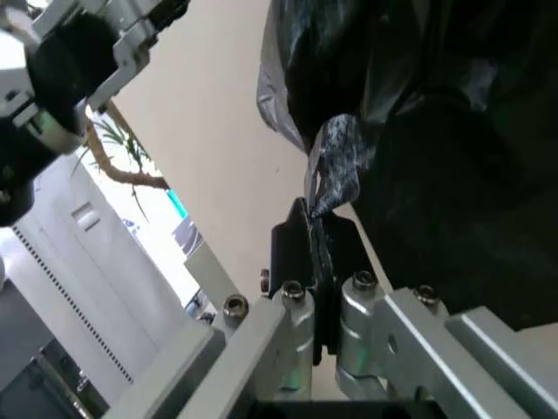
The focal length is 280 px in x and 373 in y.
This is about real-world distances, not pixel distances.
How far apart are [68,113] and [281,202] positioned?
391 mm

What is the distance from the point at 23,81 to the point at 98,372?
118.5 cm

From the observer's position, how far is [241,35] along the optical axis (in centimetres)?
43.4

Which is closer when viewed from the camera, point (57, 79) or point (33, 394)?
point (57, 79)

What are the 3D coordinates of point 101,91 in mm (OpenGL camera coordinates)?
(-96, 48, -151)

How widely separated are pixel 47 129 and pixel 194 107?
1.305 ft

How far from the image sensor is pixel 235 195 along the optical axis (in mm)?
577

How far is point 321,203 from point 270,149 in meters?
0.38

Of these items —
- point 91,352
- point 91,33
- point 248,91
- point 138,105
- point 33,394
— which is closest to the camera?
point 91,33

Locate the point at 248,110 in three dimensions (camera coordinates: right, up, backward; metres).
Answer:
(-0.051, 0.127, -0.482)

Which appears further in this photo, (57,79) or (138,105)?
(138,105)

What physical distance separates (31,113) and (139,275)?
3.698 feet

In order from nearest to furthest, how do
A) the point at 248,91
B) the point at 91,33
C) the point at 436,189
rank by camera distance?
the point at 91,33, the point at 436,189, the point at 248,91

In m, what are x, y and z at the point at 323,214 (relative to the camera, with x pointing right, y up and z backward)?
(0.019, -0.001, -0.122)

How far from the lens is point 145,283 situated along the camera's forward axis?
1.16 meters

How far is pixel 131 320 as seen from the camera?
1093 millimetres

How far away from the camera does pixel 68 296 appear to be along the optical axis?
989 millimetres

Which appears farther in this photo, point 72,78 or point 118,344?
point 118,344

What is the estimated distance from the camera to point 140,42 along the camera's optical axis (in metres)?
0.14

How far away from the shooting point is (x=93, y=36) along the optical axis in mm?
141

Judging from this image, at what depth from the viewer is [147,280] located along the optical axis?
117.3cm

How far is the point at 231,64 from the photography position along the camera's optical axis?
46.3 centimetres
